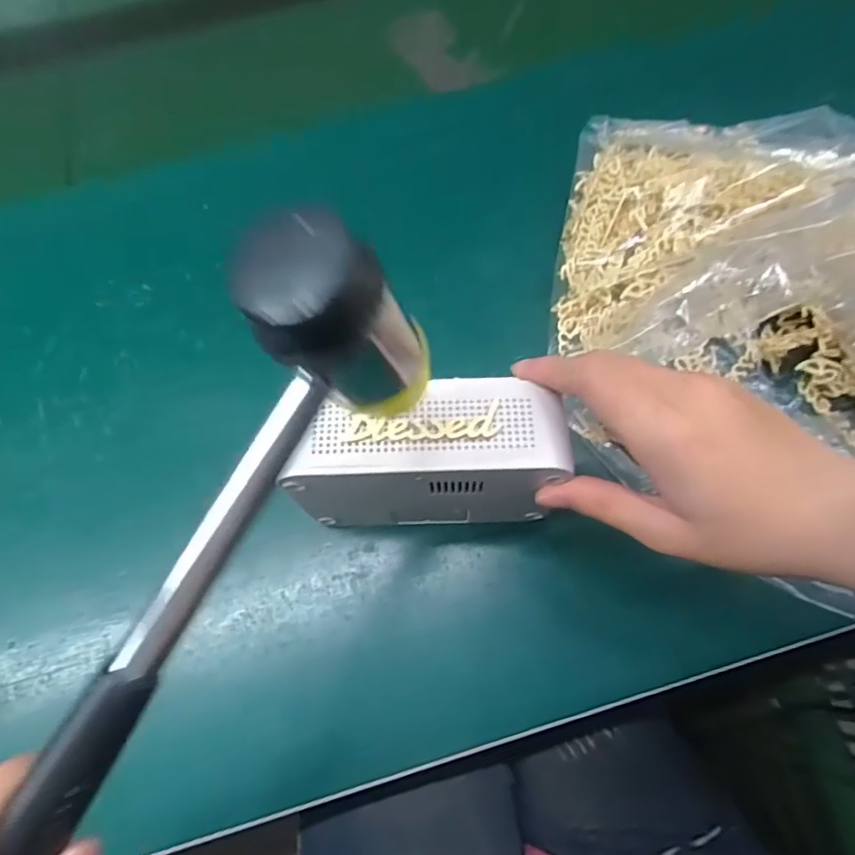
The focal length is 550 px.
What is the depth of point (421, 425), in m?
0.226
